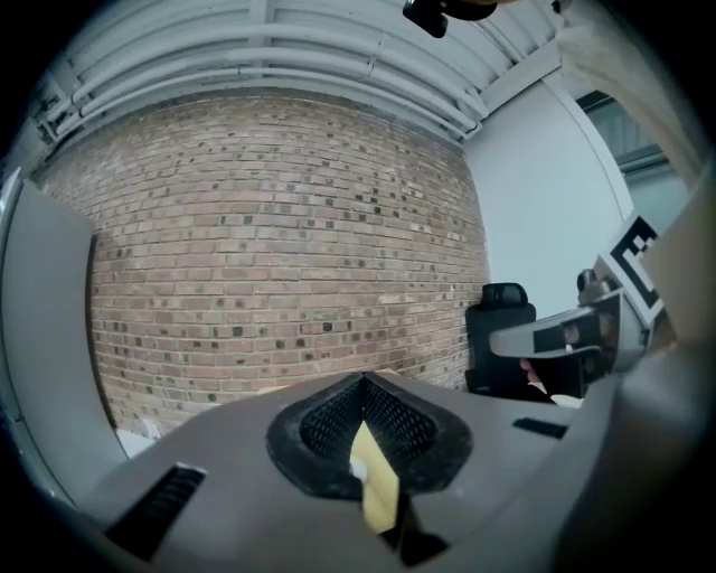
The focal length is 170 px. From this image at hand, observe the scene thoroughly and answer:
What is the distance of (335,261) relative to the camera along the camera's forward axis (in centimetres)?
76.4

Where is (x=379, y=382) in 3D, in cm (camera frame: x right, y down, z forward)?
(1.2, 5.6, 9.2)

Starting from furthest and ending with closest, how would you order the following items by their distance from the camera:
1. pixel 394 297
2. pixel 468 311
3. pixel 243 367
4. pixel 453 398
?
pixel 468 311
pixel 394 297
pixel 243 367
pixel 453 398

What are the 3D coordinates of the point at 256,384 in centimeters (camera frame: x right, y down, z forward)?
(-44.3, 41.3, 59.8)

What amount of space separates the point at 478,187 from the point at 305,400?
1.94 meters

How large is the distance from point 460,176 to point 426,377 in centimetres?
164.4

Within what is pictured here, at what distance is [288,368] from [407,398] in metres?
0.73

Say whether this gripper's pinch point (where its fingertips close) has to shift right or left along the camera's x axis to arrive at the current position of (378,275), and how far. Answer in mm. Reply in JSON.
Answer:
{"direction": "right", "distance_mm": 84}

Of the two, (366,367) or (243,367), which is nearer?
(243,367)

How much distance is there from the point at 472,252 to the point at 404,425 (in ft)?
4.66

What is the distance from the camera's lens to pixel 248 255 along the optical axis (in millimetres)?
629

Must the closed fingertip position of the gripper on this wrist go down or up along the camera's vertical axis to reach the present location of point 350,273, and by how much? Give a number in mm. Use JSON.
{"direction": "up", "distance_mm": 121}

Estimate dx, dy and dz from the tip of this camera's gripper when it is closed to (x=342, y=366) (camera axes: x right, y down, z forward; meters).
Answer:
(-0.089, 0.313, 0.632)

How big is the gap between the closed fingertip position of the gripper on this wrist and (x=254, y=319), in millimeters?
682

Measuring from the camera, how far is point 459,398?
0.07 meters

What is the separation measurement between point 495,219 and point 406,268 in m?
1.06

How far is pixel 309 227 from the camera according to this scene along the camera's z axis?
0.73 m

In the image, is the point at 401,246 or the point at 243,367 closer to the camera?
the point at 243,367

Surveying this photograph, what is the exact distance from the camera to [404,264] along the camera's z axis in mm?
901

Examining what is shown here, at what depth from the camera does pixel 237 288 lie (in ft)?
1.99

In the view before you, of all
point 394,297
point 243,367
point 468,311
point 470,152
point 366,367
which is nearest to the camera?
point 243,367

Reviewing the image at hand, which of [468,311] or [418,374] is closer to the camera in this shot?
[418,374]

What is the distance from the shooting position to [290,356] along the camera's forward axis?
66.3cm

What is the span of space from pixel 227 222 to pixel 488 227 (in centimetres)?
184.5

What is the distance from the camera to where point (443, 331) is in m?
0.98

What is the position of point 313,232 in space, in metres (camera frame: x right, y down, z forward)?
(-0.213, -0.256, 0.737)

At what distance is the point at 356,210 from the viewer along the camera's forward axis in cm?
82.0
